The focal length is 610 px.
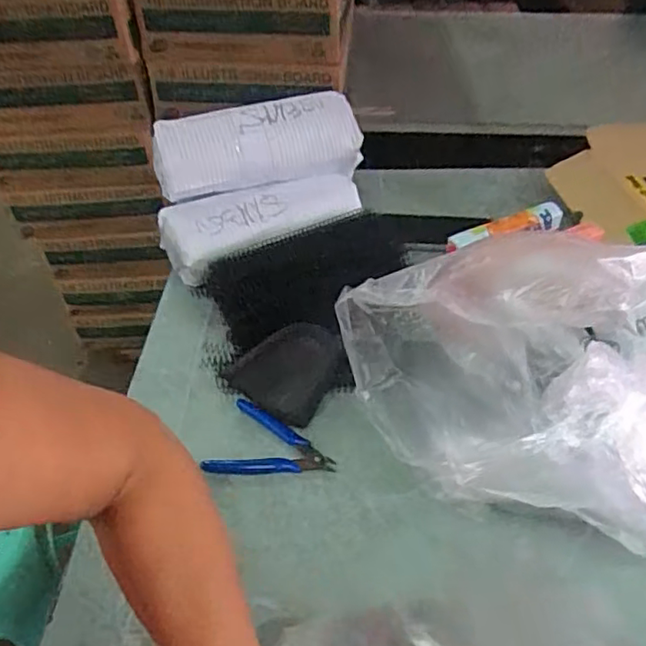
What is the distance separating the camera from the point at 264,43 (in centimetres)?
135.3

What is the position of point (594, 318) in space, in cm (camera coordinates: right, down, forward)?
(21.9, -0.4, 49.3)

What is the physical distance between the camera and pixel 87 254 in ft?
5.55

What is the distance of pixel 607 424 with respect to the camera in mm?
383

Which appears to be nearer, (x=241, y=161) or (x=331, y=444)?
(x=331, y=444)

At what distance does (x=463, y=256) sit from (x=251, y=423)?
0.914 ft

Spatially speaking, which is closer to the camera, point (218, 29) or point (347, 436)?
point (347, 436)

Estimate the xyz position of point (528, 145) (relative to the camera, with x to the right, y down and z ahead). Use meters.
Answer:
(0.522, -0.450, 1.547)

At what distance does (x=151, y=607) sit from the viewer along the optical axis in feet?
1.03

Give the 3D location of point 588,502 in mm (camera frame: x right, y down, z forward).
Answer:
(173, 117, 397)

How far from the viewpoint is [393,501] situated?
0.56 meters

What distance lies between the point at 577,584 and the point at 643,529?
4.82 inches

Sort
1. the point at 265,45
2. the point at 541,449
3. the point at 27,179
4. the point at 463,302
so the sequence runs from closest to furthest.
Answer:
the point at 541,449 < the point at 463,302 < the point at 265,45 < the point at 27,179

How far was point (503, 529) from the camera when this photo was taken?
535mm

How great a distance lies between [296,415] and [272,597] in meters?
0.19

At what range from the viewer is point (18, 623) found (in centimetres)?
80.2

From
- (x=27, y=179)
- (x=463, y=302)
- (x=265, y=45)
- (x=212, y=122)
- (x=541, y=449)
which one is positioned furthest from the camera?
(x=27, y=179)

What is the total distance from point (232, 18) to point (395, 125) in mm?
488

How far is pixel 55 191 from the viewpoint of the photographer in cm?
158.0

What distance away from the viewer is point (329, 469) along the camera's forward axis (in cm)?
58.4

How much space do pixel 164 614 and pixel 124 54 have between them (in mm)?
1333

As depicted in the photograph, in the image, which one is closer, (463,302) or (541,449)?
(541,449)

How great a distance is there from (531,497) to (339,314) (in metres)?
0.22
